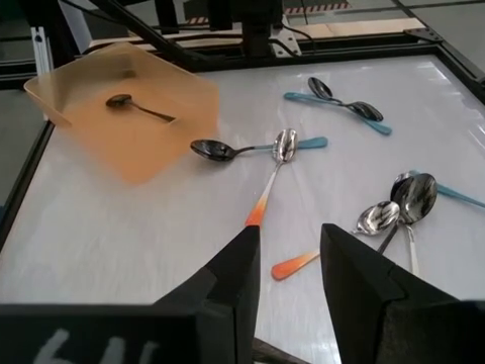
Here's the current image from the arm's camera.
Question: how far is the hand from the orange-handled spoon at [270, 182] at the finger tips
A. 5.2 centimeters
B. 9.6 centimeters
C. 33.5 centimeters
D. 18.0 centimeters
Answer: C.

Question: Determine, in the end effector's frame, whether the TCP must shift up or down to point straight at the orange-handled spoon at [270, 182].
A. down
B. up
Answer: A.

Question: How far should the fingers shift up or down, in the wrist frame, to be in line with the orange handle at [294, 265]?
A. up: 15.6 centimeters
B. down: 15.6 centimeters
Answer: B.

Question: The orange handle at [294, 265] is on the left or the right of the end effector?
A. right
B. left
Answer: A.

